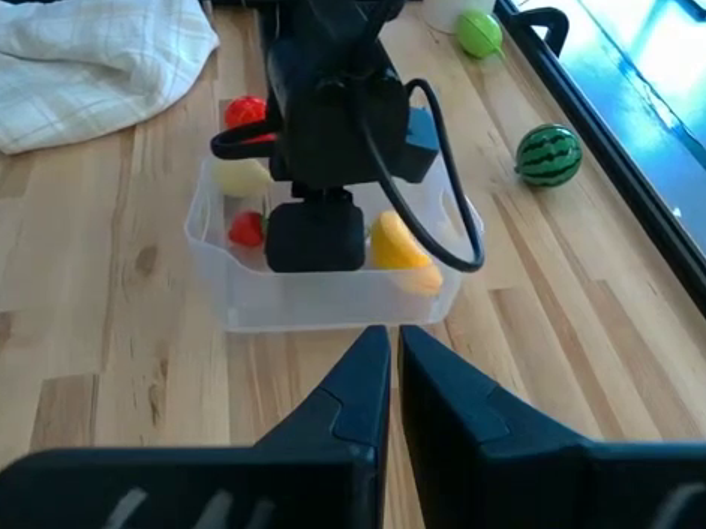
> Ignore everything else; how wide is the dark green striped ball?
around 5.9 cm
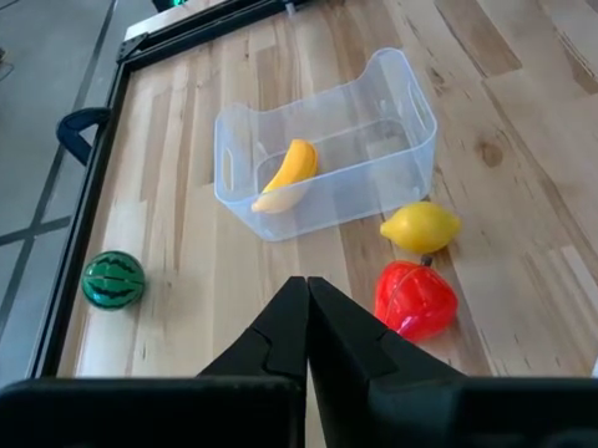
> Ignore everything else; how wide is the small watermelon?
around 5.9 cm
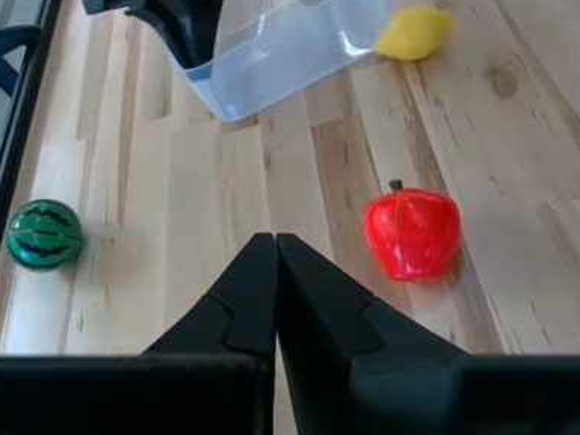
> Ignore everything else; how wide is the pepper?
around 5.7 cm
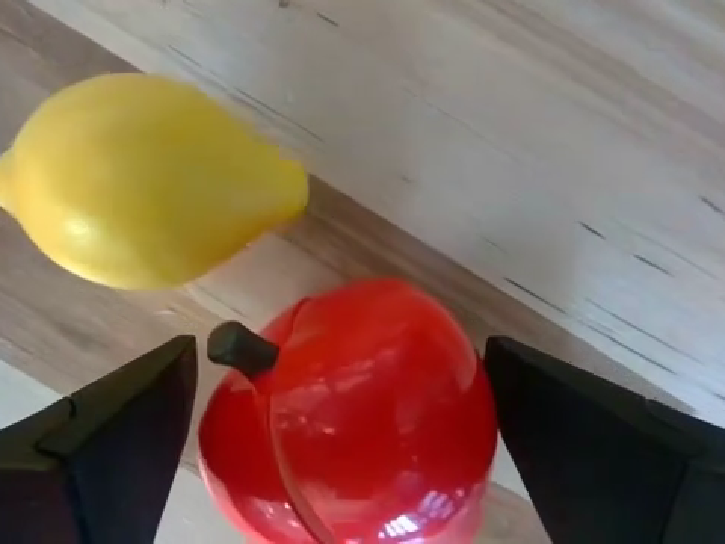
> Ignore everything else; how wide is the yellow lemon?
around 4.4 cm
